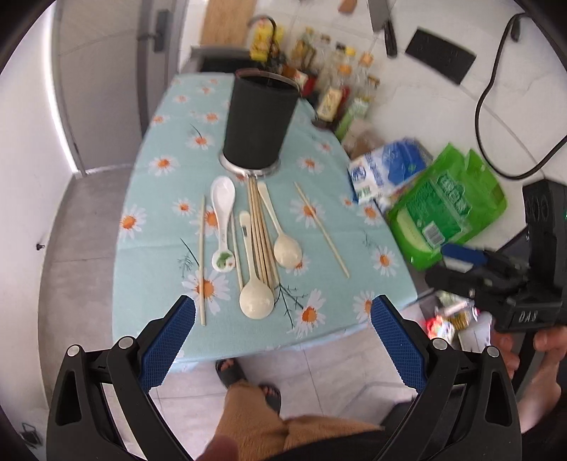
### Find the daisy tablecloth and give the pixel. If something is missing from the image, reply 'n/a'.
x=156, y=255

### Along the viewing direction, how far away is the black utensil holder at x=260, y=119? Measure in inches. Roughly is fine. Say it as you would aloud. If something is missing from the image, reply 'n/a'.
eleven inches

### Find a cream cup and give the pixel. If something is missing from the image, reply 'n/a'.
n/a

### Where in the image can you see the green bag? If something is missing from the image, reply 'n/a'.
x=447, y=209

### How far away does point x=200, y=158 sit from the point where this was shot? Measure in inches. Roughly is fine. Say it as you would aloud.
fourteen inches

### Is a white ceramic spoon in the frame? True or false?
true

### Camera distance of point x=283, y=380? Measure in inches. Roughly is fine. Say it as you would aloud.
thirty-seven inches

